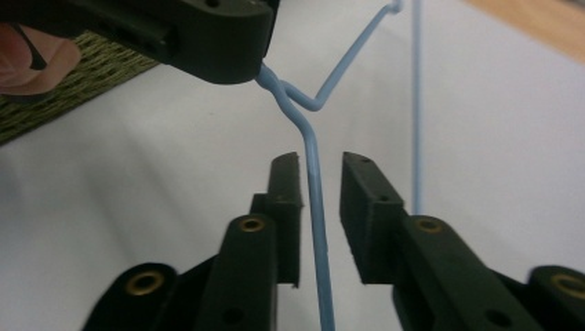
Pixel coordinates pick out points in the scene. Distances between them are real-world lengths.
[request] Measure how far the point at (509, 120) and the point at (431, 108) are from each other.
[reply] It comes to 0.06 m.
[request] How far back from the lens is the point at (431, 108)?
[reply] 0.24 m, roughly.
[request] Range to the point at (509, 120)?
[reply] The camera is 0.23 m from the point at (509, 120).
